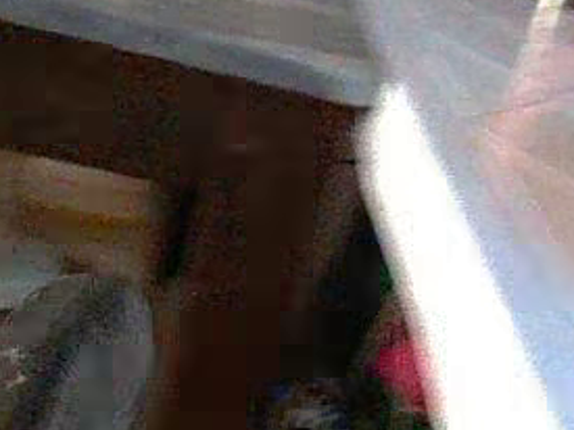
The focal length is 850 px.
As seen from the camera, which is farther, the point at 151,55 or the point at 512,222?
the point at 151,55

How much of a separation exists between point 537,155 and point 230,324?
0.673ft

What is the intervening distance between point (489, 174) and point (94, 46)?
19.0cm

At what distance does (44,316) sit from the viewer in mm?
84

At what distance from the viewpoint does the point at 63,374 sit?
7.6 cm

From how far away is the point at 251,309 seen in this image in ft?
1.567

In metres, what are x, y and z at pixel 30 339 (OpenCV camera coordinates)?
(-0.024, 0.012, 0.079)

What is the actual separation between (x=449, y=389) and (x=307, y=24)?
0.257 meters

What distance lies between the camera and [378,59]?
16.91 inches

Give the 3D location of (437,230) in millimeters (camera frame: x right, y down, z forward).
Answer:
(53, 6, 294)

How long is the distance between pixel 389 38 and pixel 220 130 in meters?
0.112

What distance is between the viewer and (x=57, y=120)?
0.423 m

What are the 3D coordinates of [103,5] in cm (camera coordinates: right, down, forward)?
(-8.2, -9.4, 39.3)

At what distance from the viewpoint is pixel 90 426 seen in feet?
0.269

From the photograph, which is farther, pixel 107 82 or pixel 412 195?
pixel 107 82

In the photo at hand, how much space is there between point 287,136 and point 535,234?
0.167 metres

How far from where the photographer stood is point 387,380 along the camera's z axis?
919mm

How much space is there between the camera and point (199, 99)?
0.413 metres

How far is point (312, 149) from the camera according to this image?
0.426 metres

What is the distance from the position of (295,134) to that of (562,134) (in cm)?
12.8

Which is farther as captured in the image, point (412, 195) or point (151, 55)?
point (151, 55)
